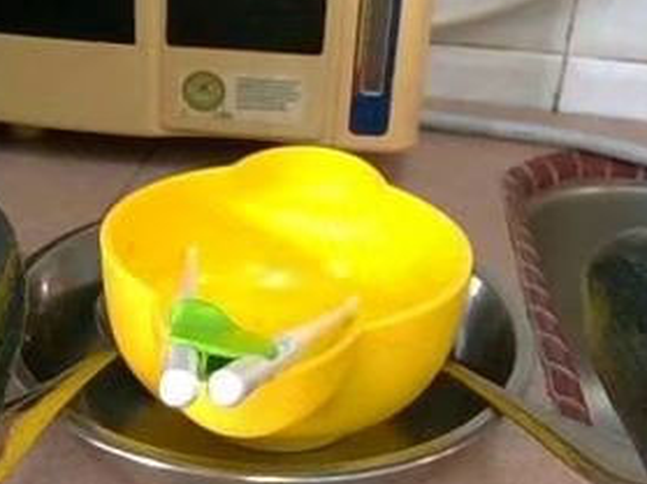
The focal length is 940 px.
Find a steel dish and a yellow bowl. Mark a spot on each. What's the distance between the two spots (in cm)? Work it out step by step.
Steel dish: pixel (84, 406), depth ≈ 24.6 cm
Yellow bowl: pixel (284, 288), depth ≈ 30.8 cm
Offset across the image ≈ 6.1 cm
Depth offset = 30.8 - 24.6 = 6.2 cm
Total distance = sqrt(offset across the image^2 + depth offset^2) = sqrt(6.1^2 + 6.2^2) = 8.7 cm
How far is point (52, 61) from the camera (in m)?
0.423
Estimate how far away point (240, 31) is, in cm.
40.8
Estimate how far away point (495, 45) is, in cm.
55.9
